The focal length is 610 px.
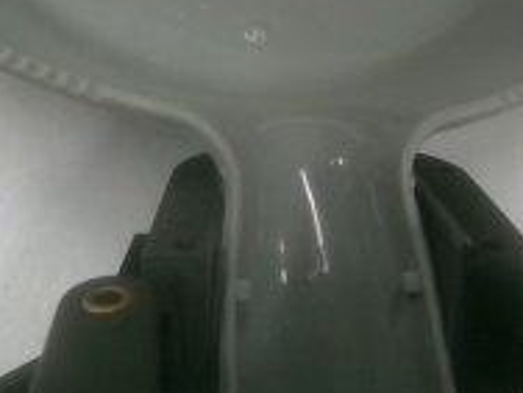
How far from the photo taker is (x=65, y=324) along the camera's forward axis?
0.065 meters

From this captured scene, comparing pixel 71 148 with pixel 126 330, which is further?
pixel 71 148

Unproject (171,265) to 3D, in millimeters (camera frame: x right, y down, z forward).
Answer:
(-11, 8, 72)

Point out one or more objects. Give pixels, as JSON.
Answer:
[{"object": "pan handle", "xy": [321, 290]}]

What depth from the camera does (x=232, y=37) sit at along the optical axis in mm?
113

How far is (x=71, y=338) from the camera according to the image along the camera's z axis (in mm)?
63

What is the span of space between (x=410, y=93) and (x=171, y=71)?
0.043 meters

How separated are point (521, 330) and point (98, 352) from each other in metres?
0.047

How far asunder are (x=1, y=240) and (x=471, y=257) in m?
0.081

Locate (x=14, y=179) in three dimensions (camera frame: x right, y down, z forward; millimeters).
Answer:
(-46, -3, 113)

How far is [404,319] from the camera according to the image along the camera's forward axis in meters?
0.073

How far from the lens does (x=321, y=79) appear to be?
115 millimetres

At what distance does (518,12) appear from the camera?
12.2cm

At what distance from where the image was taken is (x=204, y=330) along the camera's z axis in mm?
73

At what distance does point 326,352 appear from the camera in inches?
2.83

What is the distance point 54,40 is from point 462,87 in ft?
0.229

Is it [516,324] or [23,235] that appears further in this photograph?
[23,235]

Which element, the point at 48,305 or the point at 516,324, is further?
the point at 48,305
